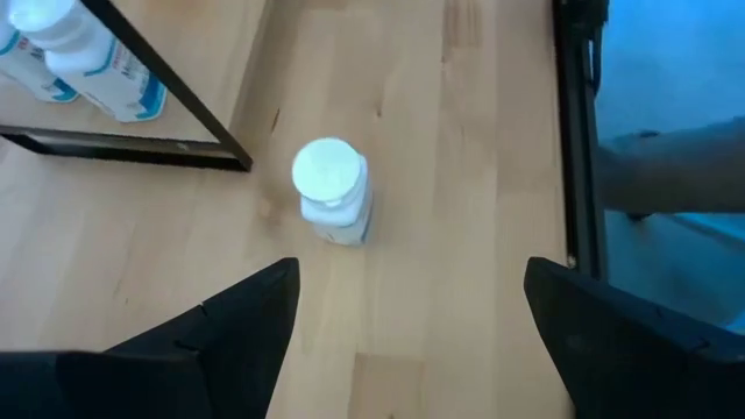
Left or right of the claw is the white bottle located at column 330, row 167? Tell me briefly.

Left, judging by the image.

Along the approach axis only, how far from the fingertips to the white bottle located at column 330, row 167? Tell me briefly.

The white bottle located at column 330, row 167 is 0.113 m ahead.

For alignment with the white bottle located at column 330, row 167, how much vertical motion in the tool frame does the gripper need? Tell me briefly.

Around 0.007 m up, I think.

